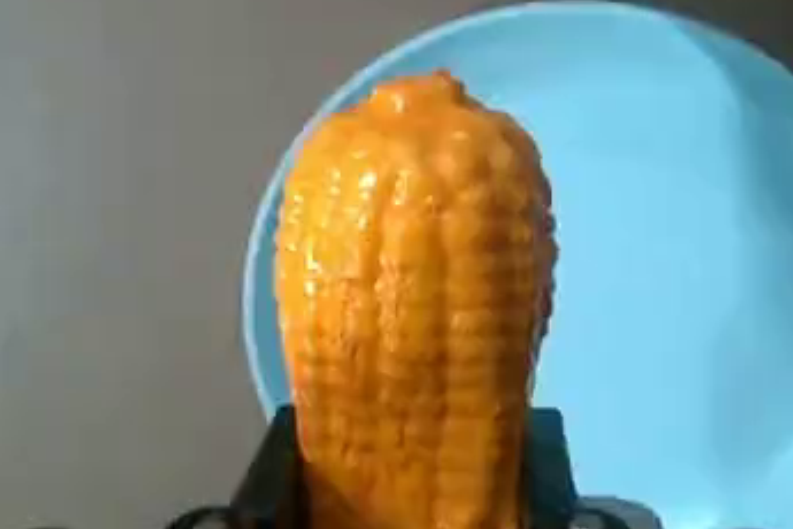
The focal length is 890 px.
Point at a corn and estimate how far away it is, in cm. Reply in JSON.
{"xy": [414, 247], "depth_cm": 11.9}
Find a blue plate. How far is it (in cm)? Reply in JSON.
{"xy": [732, 343], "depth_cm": 25.5}
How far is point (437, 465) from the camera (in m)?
0.123
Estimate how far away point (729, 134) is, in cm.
23.9
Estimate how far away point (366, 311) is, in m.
0.120
